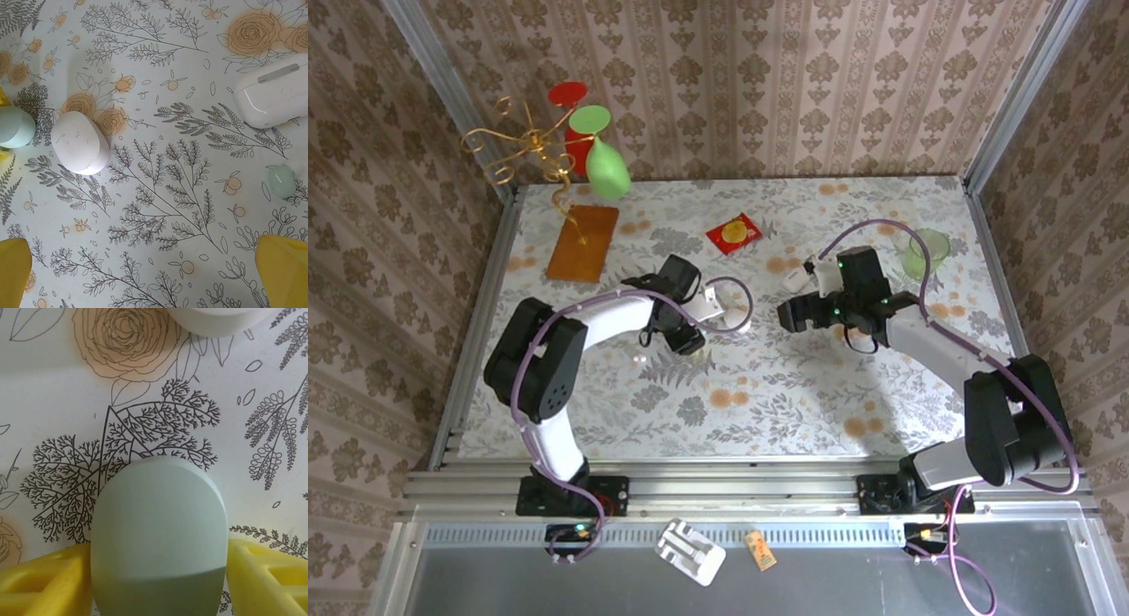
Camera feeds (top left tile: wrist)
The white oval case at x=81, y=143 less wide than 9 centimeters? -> Yes
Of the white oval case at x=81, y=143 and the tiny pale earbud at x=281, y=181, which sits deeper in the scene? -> The white oval case
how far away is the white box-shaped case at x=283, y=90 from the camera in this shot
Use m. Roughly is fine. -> 0.17 meters
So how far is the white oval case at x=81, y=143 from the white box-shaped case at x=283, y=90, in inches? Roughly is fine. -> 6 inches
